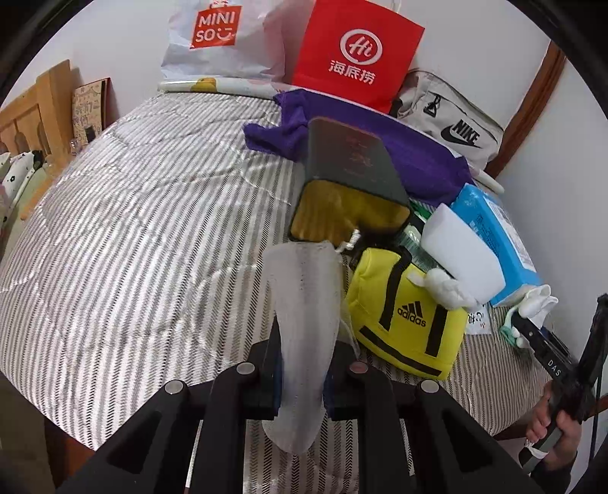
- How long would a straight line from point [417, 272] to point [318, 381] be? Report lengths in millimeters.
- 122 mm
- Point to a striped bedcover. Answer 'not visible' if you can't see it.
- [133, 228]
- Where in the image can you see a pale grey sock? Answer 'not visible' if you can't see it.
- [304, 304]
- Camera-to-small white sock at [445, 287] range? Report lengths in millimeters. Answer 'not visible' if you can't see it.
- 135 mm
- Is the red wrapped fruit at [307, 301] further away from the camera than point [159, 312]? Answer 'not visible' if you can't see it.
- not visible
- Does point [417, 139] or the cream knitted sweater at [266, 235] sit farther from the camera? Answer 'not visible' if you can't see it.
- not visible
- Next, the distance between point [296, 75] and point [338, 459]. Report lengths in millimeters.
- 581 mm
